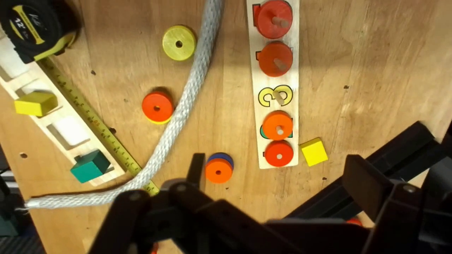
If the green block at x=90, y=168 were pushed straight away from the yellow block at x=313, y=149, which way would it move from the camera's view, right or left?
left
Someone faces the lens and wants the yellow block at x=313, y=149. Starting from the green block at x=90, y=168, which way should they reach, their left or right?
left
